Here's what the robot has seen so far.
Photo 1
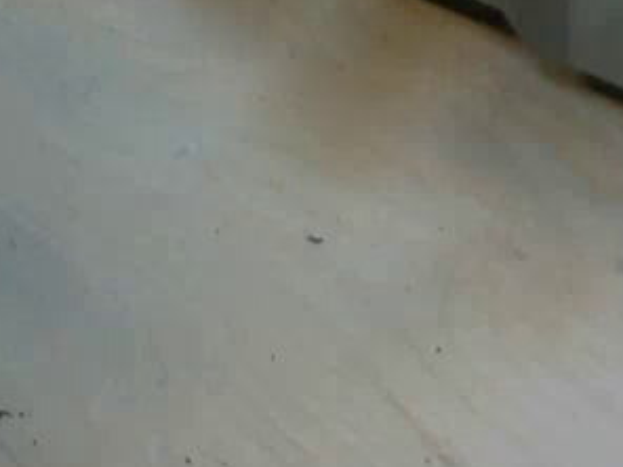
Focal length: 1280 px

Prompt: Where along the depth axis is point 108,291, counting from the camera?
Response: 385 millimeters

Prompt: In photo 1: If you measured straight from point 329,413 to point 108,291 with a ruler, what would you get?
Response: 82 millimeters

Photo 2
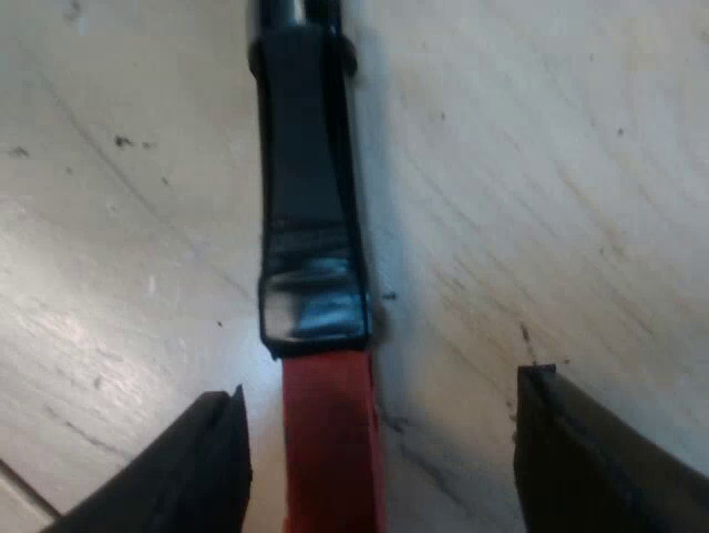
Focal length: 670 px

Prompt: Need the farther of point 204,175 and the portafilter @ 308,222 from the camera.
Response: point 204,175

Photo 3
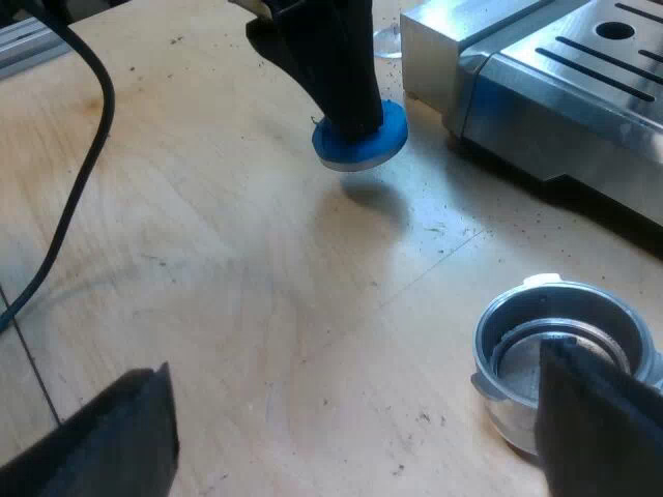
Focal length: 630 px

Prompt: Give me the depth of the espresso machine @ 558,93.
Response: 302 millimeters

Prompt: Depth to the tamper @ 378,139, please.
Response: 321 millimeters

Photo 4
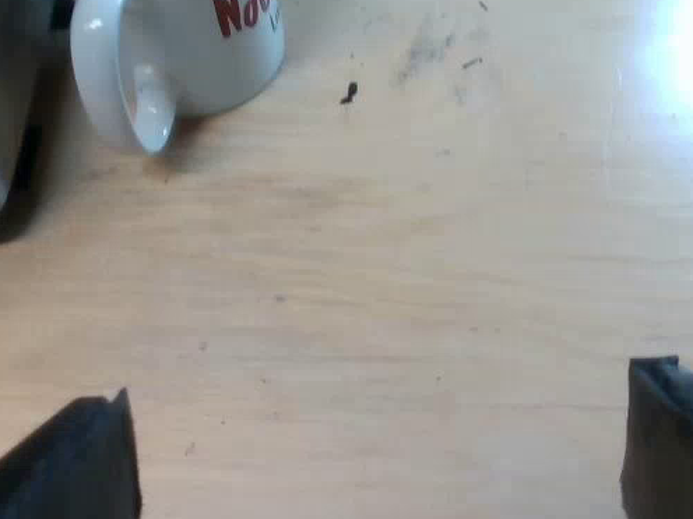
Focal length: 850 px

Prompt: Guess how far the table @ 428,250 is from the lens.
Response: 325 millimeters

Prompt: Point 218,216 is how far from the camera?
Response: 343 millimeters

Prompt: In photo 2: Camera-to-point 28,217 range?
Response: 181 millimeters

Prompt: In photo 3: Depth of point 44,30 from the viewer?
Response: 510 millimeters

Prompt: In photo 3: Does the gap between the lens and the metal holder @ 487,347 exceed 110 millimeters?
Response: yes

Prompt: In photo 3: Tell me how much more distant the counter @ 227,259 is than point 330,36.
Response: 61 millimeters

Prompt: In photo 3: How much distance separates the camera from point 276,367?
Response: 279 millimeters

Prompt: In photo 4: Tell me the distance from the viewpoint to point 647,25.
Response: 377 millimeters

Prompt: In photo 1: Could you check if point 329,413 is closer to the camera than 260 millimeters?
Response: no

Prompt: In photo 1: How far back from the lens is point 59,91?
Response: 425 millimeters

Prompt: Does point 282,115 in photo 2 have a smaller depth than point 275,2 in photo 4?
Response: yes

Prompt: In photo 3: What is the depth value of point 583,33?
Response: 332 millimeters

